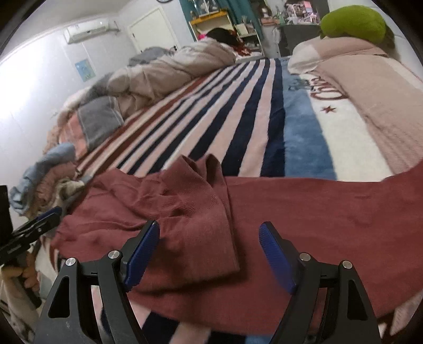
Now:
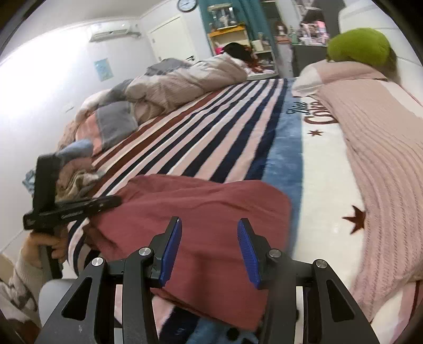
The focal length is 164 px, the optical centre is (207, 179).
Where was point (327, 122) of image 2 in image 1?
[337, 98]
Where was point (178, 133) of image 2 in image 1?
[169, 122]
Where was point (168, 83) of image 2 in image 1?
[152, 71]
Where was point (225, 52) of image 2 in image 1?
[209, 37]
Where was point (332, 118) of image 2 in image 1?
[340, 94]
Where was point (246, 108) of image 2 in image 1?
[242, 88]
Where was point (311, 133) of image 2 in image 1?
[323, 110]
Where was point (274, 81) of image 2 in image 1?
[264, 61]
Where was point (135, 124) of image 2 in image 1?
[120, 119]
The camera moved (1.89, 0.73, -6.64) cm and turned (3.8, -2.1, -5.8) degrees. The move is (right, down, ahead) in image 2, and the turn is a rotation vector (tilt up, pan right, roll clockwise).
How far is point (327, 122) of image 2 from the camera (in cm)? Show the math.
Same point in image 1: (337, 98)
Lens distortion: too large to triangulate
Estimated depth ≈ 32.3 cm
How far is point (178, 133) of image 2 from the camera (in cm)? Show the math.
Same point in image 1: (169, 122)
Lens distortion: too large to triangulate
Estimated depth ≈ 53.8 cm
